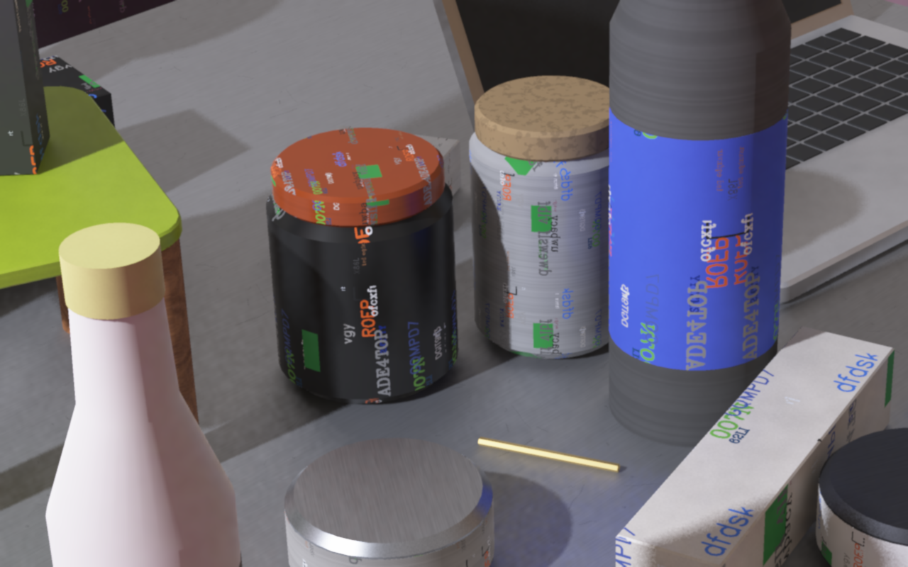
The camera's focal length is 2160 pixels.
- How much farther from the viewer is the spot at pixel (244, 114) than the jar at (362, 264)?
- It's 13 inches farther away.
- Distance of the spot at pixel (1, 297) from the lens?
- Approximately 44 inches.
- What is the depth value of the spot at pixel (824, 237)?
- The depth is 44 inches.
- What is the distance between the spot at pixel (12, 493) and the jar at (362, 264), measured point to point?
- I'd say 7 inches.
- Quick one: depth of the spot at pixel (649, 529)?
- Roughly 33 inches from the viewpoint.
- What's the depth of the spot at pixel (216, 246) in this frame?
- Somewhere near 45 inches.
